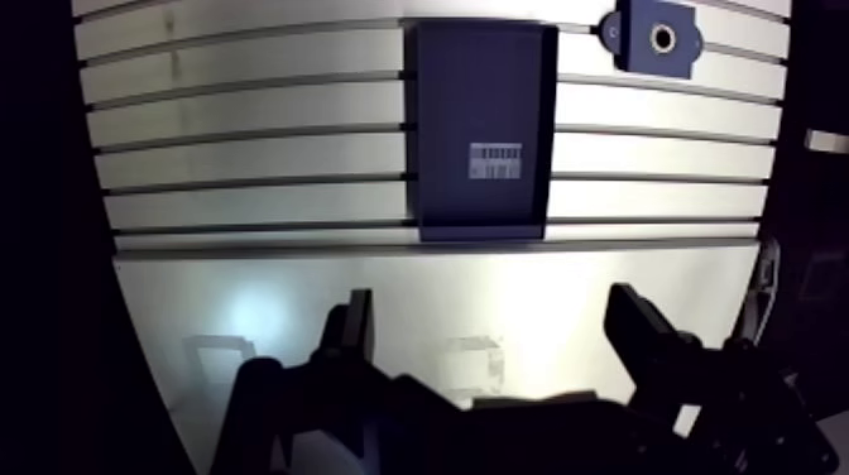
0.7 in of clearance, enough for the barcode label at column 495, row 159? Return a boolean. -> false
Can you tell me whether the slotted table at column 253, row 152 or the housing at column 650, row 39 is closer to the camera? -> the housing
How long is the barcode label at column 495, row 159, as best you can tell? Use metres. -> around 0.051 m
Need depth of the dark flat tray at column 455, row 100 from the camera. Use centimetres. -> around 43.4 cm
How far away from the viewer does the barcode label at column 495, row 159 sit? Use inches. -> around 18.1 in
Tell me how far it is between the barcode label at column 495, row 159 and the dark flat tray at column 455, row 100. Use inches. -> around 2.8 in
